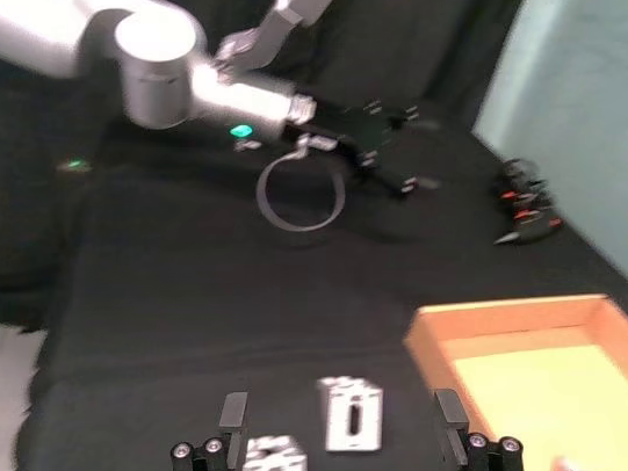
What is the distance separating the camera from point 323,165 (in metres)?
0.595

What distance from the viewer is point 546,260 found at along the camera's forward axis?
1.748 ft

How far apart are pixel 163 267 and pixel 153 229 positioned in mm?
54

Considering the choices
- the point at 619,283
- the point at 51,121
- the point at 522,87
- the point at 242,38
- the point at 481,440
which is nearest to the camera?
the point at 481,440

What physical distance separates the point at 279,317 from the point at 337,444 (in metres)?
0.118

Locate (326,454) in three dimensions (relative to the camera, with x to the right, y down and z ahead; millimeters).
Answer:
(8, 144, 296)

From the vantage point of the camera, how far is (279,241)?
1.500 ft

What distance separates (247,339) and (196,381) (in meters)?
0.054

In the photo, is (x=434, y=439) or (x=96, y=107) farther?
(x=96, y=107)

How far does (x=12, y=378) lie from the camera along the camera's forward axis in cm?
103.3

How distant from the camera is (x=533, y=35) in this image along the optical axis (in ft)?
3.342

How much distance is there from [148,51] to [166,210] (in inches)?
6.20

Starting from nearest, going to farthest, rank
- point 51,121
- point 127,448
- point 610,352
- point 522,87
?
point 127,448 < point 610,352 < point 51,121 < point 522,87

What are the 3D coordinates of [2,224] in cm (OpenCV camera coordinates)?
(-70.6, -2.5, 101.8)

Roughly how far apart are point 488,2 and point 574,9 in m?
0.201

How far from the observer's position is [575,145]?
3.110ft

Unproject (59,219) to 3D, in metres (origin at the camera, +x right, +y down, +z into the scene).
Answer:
(-0.592, -0.036, 1.049)

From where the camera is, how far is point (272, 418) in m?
0.308

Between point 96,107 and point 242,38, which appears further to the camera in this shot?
point 96,107

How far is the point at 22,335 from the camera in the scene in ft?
3.695

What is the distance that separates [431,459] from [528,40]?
100.5 centimetres

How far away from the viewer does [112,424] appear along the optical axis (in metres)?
0.282

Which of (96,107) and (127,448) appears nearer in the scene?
(127,448)
